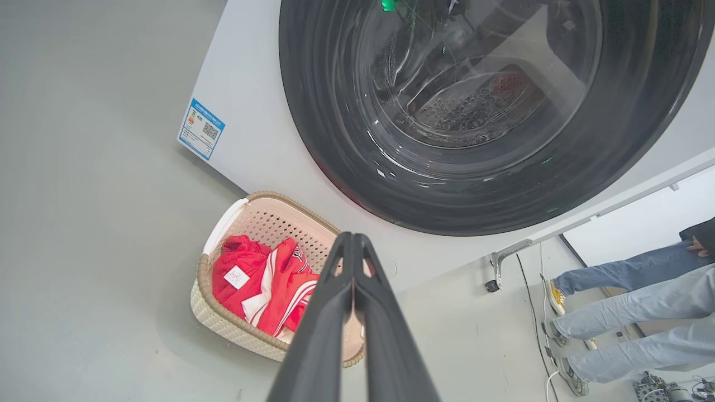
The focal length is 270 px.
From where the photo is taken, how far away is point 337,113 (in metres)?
0.380

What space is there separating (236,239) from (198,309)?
138mm

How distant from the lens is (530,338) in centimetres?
122.7

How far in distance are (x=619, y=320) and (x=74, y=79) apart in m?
2.100

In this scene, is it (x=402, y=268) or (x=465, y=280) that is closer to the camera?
(x=402, y=268)

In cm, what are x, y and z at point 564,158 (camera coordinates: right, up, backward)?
(27.4, 7.7, -35.2)

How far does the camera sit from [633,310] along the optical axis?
4.016ft

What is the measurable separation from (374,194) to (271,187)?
21.6 centimetres

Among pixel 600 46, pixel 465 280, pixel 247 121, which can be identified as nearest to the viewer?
pixel 600 46

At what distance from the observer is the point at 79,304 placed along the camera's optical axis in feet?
1.079

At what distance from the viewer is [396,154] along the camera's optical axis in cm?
42.6

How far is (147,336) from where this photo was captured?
0.361 m

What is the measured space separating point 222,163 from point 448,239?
45.8 centimetres

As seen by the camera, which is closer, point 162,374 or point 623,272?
point 162,374

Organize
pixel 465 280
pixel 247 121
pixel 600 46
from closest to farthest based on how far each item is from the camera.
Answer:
pixel 600 46, pixel 247 121, pixel 465 280

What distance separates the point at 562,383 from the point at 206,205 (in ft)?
5.398

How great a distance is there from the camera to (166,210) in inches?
18.09

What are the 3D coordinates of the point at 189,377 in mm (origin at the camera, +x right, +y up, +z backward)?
(-237, -227, -369)

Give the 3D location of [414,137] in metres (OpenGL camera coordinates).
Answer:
(0.092, 0.128, -0.439)

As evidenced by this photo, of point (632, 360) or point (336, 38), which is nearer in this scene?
point (336, 38)

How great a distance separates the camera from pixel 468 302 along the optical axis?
1.009 meters

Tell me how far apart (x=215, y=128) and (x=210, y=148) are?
4.7 centimetres

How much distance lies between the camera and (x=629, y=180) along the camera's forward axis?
0.376 metres
